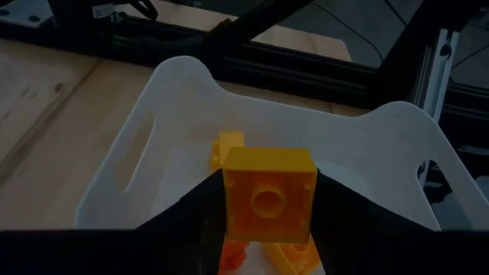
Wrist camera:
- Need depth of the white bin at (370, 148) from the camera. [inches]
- 7.8 in
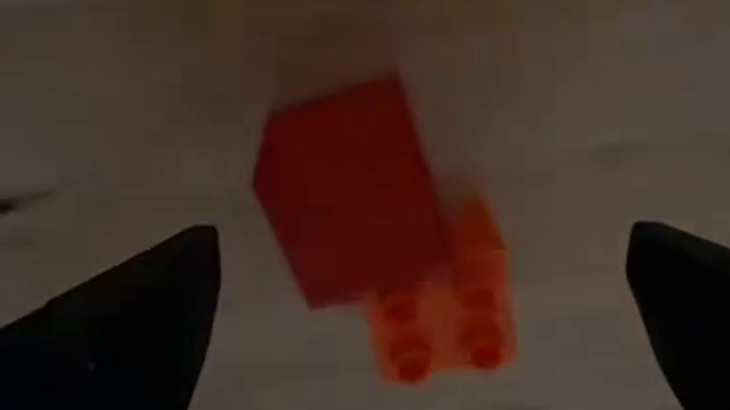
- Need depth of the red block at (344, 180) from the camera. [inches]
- 4.5 in
